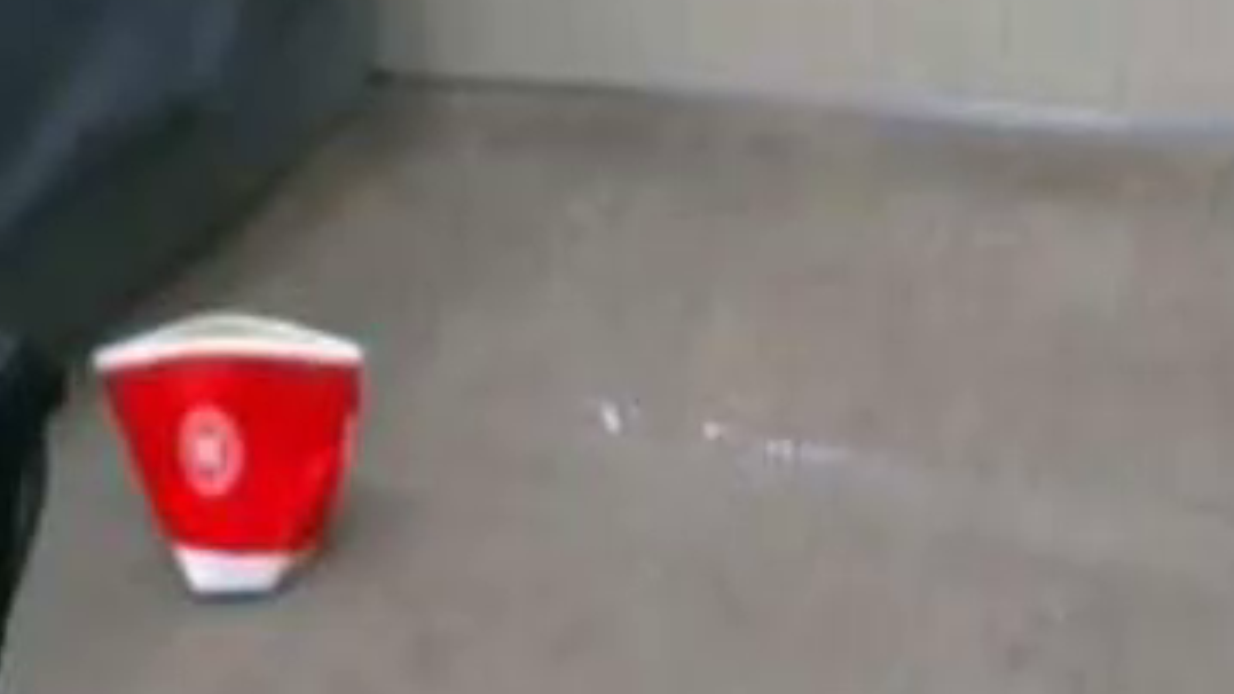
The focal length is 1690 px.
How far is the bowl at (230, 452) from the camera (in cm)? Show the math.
Actual size ≈ 12.9 cm
Edges: (142, 488), (362, 399)
Size in the image = sqrt((362 - 142)^2 + (488 - 399)^2) = 237 px
Distance = focal length * actual size / size in the image = 1690 * 12.9 / 237 = 92.0 cm
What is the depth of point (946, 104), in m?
1.337
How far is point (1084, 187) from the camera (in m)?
1.229
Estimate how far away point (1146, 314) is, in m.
1.081
